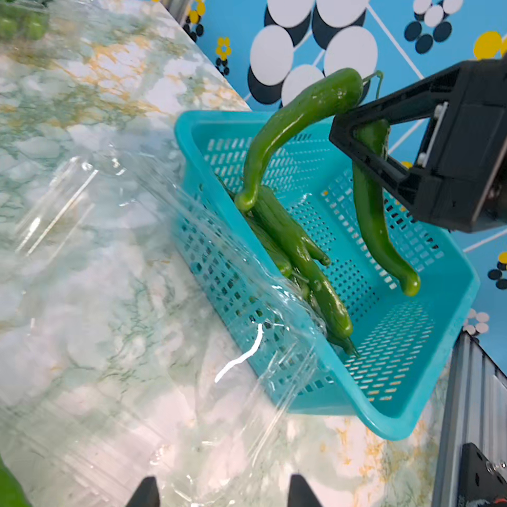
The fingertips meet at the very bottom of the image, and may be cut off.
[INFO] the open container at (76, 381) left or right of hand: left
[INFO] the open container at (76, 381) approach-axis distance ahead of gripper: 126 millimetres
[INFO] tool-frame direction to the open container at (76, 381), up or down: down
